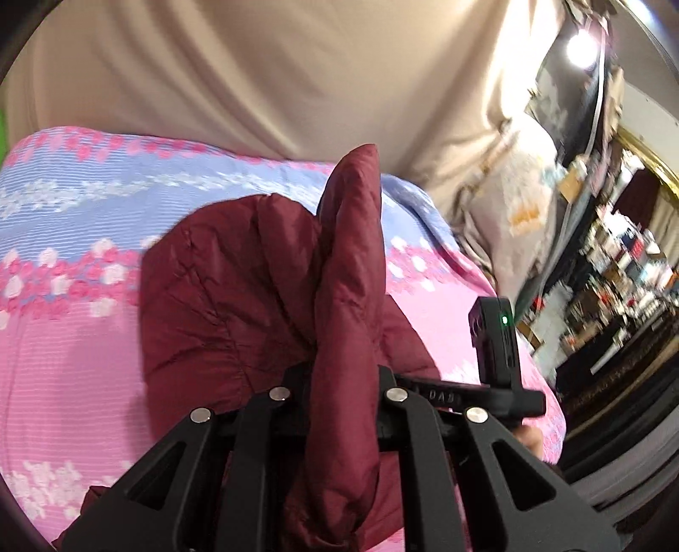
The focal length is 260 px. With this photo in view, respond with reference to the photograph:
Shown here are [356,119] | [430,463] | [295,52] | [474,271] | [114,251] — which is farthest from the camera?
[474,271]

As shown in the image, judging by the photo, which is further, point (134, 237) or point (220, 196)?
point (220, 196)

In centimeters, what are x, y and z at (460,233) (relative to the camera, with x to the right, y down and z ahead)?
(36.4, -12.5, 71.7)

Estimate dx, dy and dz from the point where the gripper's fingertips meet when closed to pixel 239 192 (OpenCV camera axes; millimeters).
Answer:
(-177, -183, 295)

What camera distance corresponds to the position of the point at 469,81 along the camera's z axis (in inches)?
19.51

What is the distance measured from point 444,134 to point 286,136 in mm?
428

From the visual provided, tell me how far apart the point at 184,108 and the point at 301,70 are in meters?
0.235

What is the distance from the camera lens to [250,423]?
0.062 meters

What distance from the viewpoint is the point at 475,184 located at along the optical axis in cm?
69.4

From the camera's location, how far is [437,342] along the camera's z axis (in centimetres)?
42.5

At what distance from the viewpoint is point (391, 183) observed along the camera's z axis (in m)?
0.659

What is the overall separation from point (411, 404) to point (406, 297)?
42.5 cm

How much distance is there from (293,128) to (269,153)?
0.084m

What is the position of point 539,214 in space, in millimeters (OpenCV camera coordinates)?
(581, -177, 578)

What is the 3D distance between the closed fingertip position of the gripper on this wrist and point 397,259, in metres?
0.444

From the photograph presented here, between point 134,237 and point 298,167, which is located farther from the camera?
point 298,167

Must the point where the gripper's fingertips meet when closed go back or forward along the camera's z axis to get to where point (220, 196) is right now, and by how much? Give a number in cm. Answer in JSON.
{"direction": "forward", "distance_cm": 26.8}

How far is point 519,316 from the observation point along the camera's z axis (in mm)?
854

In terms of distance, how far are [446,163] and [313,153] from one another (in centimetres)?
37.4

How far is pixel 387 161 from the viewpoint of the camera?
0.682 meters

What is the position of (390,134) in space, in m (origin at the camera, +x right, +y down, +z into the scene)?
(0.137, -0.371, 0.610)

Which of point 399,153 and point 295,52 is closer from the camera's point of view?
point 295,52

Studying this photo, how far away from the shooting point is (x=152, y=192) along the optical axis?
34.2 cm

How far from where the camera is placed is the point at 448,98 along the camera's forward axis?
546 mm

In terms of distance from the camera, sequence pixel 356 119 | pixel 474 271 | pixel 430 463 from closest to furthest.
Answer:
pixel 430 463
pixel 356 119
pixel 474 271

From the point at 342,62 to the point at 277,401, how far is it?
56.2 centimetres

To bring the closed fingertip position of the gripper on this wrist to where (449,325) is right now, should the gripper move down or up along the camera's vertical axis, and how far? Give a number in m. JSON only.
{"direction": "down", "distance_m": 0.065}
